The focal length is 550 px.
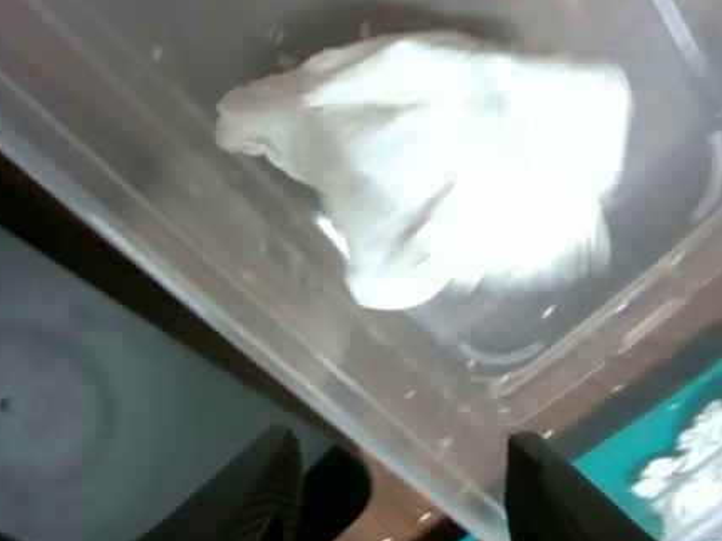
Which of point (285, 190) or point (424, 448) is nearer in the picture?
point (285, 190)

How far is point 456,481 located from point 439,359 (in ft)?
0.256

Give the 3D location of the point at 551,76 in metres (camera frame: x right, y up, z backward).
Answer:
(0.069, 0.070, -0.190)

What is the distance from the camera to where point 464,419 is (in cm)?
27.0

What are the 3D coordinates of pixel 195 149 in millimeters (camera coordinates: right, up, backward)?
(-62, 45, -209)

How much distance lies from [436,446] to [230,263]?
13.9 cm

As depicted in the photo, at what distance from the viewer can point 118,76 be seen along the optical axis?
19.6 centimetres

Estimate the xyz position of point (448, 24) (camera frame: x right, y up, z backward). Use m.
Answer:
(0.032, 0.091, -0.197)

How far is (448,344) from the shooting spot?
25.1cm

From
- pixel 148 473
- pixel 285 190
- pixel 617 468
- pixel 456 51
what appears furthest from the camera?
pixel 617 468

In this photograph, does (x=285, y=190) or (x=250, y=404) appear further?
(x=250, y=404)

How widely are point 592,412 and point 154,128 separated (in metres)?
0.245

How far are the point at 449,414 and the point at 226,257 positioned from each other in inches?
5.18

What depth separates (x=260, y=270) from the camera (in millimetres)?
230

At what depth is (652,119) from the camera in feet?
0.714

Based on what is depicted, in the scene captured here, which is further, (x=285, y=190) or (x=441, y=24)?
(x=285, y=190)

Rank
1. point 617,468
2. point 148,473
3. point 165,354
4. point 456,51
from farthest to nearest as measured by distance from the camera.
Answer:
point 617,468 > point 148,473 > point 165,354 > point 456,51

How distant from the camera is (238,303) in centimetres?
23.5

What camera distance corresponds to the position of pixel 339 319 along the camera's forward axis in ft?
0.792

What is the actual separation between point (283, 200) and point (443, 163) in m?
0.069

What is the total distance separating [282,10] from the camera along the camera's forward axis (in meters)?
0.193

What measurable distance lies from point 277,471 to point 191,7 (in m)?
0.168

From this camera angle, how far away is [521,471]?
0.276 feet
